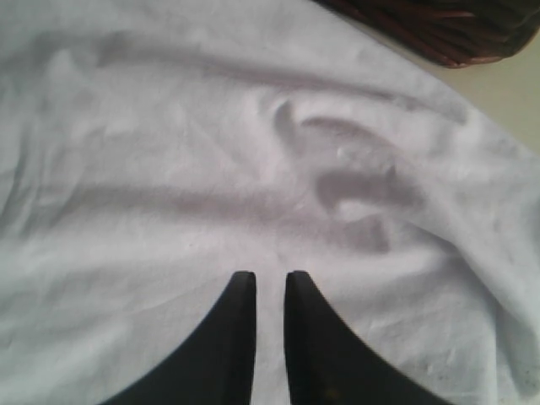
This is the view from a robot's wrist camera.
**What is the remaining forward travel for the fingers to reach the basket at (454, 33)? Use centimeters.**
The basket at (454, 33): 11.7 cm.

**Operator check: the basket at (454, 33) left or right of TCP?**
Should be right.

